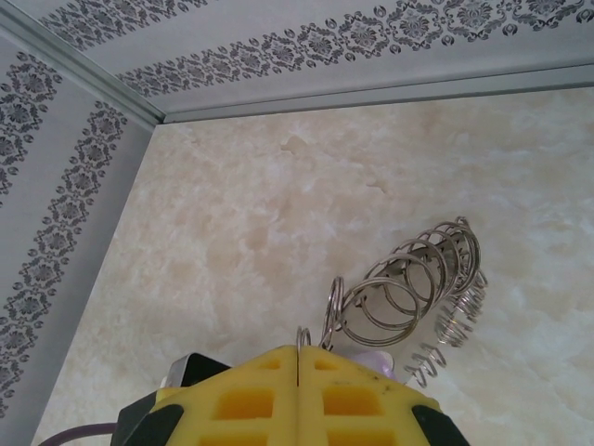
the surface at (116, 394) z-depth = 21.6 inches
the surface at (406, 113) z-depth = 17.6 inches
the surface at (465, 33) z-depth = 15.2 inches
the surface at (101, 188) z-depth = 28.4 inches
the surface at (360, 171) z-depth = 17.9 inches
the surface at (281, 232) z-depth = 19.2 inches
